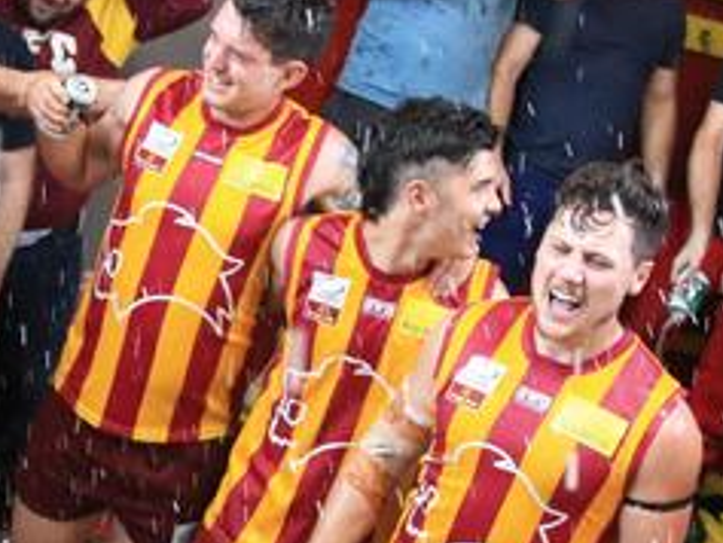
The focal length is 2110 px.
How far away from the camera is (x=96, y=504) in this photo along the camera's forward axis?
4.90 metres

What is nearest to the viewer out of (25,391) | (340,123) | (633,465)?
(633,465)

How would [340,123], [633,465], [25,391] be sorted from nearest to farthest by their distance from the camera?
[633,465] → [25,391] → [340,123]

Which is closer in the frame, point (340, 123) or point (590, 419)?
point (590, 419)

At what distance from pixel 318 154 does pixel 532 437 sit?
101 cm

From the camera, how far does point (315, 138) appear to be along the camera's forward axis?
16.2 ft

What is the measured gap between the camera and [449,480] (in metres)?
4.32

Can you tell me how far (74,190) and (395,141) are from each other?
48.9 inches

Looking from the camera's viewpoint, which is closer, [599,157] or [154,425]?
[154,425]

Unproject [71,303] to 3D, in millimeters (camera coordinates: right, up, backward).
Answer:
(-862, -96, -6253)

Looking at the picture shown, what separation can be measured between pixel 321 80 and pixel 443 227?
9.94 ft

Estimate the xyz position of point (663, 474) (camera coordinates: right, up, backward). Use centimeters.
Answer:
(59, -40, -422)

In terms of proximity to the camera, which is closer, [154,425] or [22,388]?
[154,425]

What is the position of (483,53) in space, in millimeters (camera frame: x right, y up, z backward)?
(405, 728, -7100)

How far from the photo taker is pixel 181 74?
16.5 feet

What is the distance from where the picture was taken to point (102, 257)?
16.4 ft

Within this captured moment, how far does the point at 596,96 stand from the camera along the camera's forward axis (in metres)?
7.26

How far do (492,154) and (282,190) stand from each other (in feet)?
1.64

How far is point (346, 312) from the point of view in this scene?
4678mm

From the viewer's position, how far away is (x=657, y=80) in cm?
737

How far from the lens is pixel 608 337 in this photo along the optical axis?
434cm

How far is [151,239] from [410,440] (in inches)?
31.9

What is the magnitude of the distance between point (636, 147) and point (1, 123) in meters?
2.75
